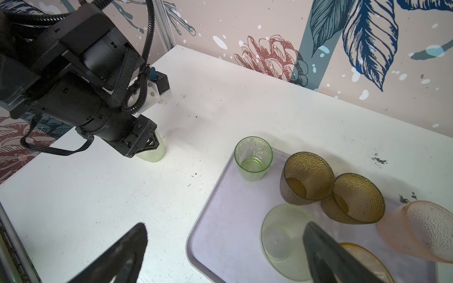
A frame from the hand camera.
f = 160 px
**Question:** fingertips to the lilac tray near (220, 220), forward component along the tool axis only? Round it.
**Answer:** 6 inches

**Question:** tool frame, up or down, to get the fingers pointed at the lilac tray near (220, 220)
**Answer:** down

